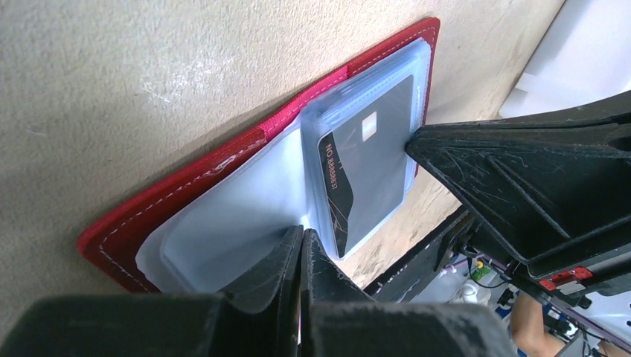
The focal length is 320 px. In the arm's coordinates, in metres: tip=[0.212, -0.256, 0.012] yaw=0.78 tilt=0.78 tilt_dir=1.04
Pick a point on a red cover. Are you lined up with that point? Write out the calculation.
Red cover: at (110, 241)
Where the gripper would land if it went straight down: (294, 226)
Gap right in the picture ≈ -0.067 m
Gap up in the picture ≈ 0.045 m, ignoring height (the point only appears below the landing spot because of the viewpoint)
Picture right, in the arm's axes = (cos(yaw), sin(yaw)) = (cos(0.78), sin(0.78)) = (0.711, 0.703)
Picture up, in the arm's axes = (-sin(yaw), cos(yaw)) = (-0.703, 0.711)
Move = gap right · picture right + gap up · picture up = -0.067 · (0.711, 0.703) + 0.045 · (-0.703, 0.711) = (-0.079, -0.015) m
Goal = tip + move = (0.212, -0.256) + (-0.079, -0.015) = (0.133, -0.271) m
Distance to move = √((-0.079)² + (-0.015)²) = 0.080 m
Lined up (within 0.02 m)? 0.080 ≥ 0.02, so no
